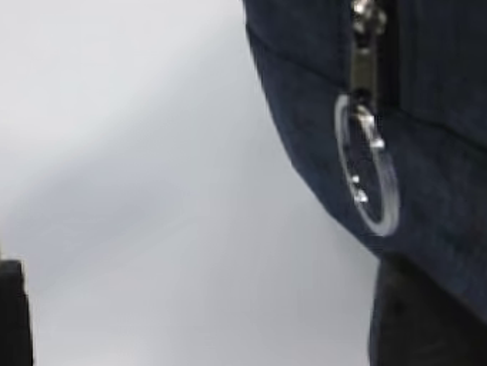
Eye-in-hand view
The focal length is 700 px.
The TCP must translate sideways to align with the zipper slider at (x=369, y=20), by 0.031 metres right.
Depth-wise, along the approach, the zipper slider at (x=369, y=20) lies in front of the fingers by 0.023 metres.
